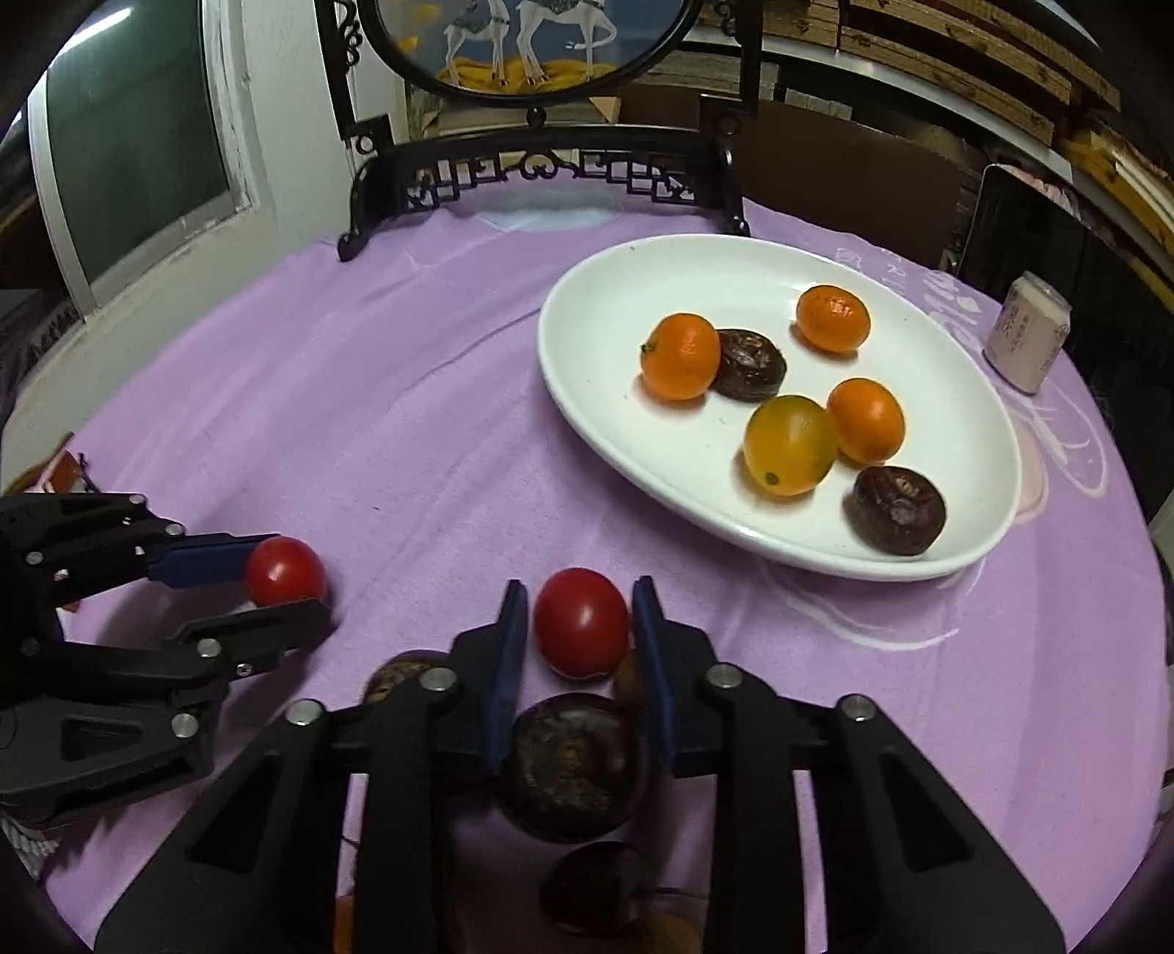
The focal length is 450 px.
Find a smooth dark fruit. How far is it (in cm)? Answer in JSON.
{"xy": [572, 780], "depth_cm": 9.4}
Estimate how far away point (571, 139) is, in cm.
33.4
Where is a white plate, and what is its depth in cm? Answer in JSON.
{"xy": [605, 306], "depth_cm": 23.3}
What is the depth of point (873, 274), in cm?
33.2
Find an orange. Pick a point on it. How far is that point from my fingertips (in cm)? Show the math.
Where the fingertips would meet: at (584, 604), depth ≈ 12.9 cm
Orange: at (682, 349), depth ≈ 17.6 cm
Ahead = object depth − fingertip depth = 17.6 − 12.9 = 4.7 cm
Right of the fingertips ≈ 4.0 cm
Down from the fingertips ≈ -8.9 cm
Distance = √(ahead² + right² + down²) = √(4.7² + 4.0² + (-8.9)²) = 10.8 cm
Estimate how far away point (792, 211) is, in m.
0.814
